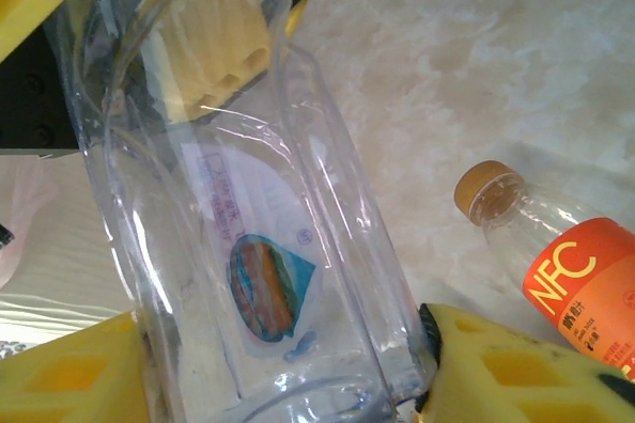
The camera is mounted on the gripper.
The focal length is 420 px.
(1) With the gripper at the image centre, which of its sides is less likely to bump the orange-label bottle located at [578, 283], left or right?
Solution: left
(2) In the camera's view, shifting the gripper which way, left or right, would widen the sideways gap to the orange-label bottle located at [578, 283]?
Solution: left
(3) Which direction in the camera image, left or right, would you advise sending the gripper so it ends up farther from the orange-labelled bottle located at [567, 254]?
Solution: left
